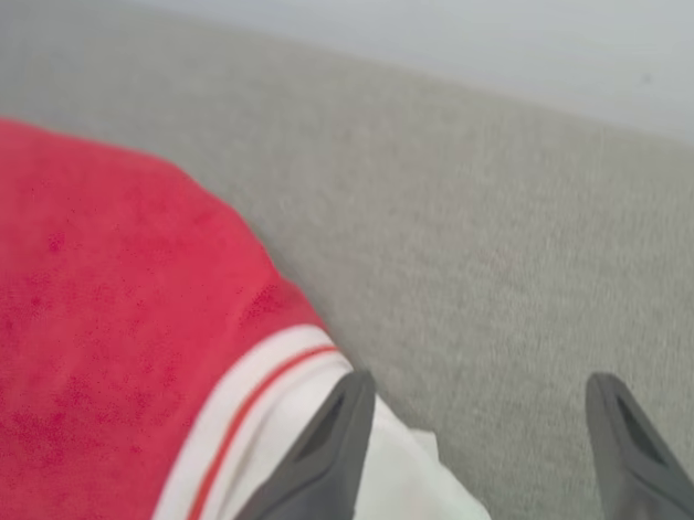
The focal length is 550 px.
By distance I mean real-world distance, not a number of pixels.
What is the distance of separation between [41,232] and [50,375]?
0.181 feet

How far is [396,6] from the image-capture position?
18.68 inches

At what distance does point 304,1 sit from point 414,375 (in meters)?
0.407

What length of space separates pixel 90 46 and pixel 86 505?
27.8 centimetres

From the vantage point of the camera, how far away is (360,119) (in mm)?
308

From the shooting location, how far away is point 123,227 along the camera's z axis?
8.81 inches

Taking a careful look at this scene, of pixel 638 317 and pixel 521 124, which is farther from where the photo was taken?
pixel 521 124

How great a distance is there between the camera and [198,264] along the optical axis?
0.693 ft

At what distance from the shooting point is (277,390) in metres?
0.173

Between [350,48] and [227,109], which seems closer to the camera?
[227,109]

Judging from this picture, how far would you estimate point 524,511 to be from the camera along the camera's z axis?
175 millimetres

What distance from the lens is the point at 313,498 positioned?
80 mm

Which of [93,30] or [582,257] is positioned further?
[93,30]

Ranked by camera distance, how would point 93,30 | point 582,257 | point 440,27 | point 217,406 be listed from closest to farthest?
1. point 217,406
2. point 582,257
3. point 93,30
4. point 440,27

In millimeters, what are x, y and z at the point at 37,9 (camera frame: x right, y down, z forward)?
(-193, -158, 397)

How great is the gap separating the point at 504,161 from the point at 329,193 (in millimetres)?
94

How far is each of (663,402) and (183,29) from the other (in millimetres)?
348

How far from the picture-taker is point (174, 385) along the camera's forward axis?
0.191 m

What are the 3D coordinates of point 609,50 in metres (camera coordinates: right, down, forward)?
(0.212, -0.174, 0.423)

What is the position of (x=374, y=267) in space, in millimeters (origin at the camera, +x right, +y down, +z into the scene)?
(12, 4, 240)

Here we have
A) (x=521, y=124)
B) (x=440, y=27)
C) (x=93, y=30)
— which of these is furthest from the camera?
(x=440, y=27)

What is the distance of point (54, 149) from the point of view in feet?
0.794
